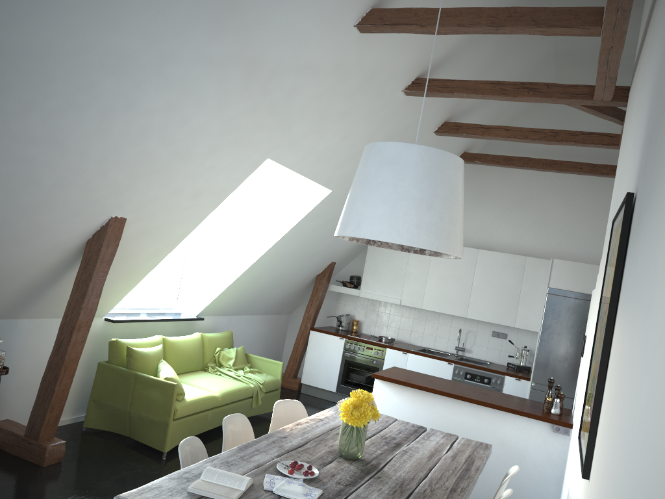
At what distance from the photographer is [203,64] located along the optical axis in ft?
11.5

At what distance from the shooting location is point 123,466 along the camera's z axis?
14.5ft

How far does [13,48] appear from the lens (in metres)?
2.67

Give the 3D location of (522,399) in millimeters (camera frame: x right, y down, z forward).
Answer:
(1717, 1359, 5206)

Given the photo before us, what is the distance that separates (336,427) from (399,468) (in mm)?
676

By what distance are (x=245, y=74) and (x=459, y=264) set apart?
4.58 meters

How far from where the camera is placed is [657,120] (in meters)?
2.03

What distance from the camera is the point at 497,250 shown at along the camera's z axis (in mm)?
7842

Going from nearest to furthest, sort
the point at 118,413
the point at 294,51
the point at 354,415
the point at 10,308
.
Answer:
the point at 354,415 → the point at 294,51 → the point at 10,308 → the point at 118,413

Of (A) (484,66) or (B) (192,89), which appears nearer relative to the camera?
(B) (192,89)

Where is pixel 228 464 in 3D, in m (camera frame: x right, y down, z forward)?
(-0.49, 1.01, 2.71)

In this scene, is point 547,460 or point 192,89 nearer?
point 192,89

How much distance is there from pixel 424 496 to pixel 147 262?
321cm

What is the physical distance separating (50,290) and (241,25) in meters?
2.53

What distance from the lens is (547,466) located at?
4.59m

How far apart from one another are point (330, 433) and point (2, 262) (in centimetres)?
244

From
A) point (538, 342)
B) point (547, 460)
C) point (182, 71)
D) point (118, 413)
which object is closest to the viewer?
point (182, 71)

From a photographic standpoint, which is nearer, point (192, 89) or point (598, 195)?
point (192, 89)

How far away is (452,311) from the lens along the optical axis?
7.53 m

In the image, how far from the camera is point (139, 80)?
10.8 feet

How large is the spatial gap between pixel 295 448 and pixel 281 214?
354 cm

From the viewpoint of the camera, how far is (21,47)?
2696mm

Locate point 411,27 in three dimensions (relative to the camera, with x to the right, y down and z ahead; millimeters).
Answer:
(540, -1516, 3938)
